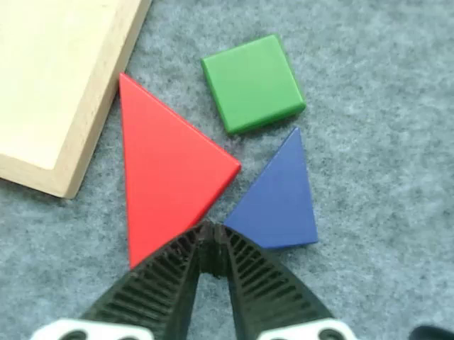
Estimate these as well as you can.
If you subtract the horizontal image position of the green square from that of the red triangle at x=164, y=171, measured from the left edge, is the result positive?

No

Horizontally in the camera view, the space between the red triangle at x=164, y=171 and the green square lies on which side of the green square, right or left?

Left

